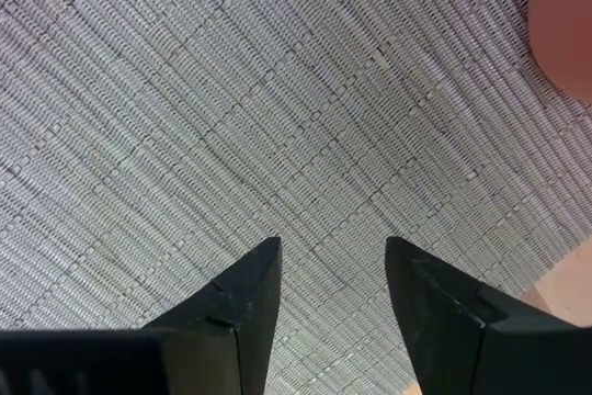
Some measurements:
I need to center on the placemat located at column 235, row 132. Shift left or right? left
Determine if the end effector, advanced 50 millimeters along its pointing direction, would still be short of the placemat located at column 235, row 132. no
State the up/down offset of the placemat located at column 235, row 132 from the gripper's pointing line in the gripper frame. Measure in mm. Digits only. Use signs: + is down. -34
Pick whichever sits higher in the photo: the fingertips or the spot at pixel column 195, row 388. the fingertips
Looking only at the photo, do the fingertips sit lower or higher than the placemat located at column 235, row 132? lower
